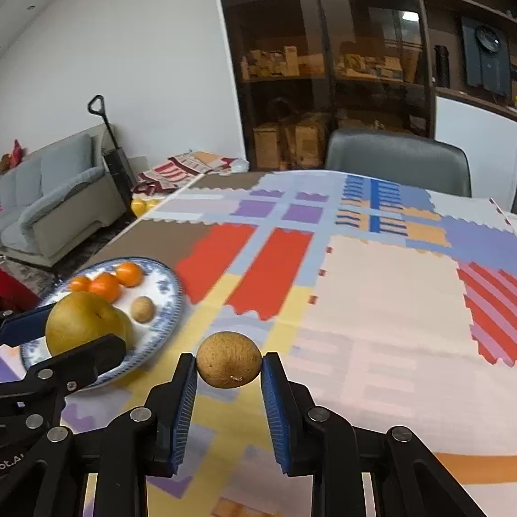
The estimated distance from the large yellow pear located at (80, 318) to the small brown fruit located at (228, 359) is 3.4 inches.
Of the small brown fruit located at (228, 359) and the blue-and-white plate, nearest the camera position is the small brown fruit.
The real width of the small brown fruit located at (228, 359) is roughly 1.0 inches.
From the look of it, the large yellow pear located at (80, 318) is 5.4 inches from the camera.
